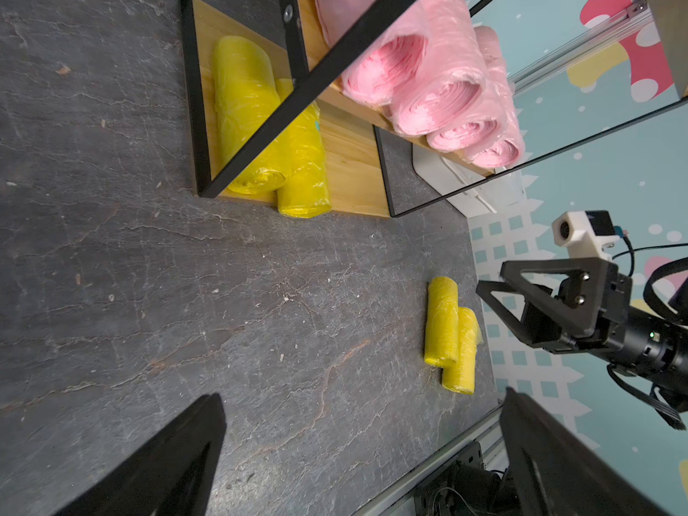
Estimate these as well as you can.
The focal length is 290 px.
the spot at pixel (208, 334) compared to the spot at pixel (462, 75), nearer: The spot at pixel (462, 75).
the spot at pixel (618, 366) to the spot at pixel (212, 250) dist: 36.3cm.
far object the spot at pixel (121, 474) vs the spot at pixel (312, 481): The spot at pixel (312, 481).
